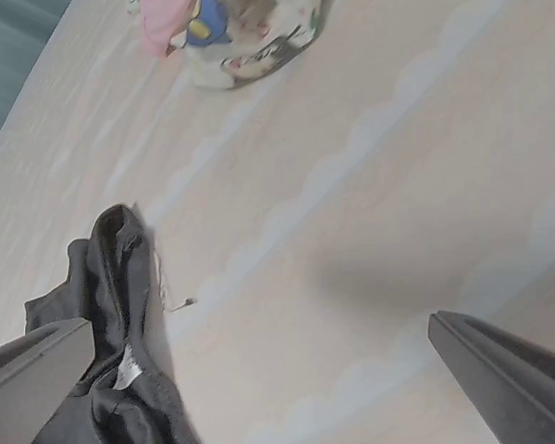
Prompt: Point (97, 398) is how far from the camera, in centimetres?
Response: 20.1

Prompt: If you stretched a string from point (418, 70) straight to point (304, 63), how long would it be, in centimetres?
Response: 6.7

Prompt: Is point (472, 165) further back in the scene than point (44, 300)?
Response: no

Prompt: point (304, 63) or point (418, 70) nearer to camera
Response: point (418, 70)

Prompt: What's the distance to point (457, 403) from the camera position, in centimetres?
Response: 10.9

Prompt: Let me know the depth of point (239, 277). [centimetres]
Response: 18.2

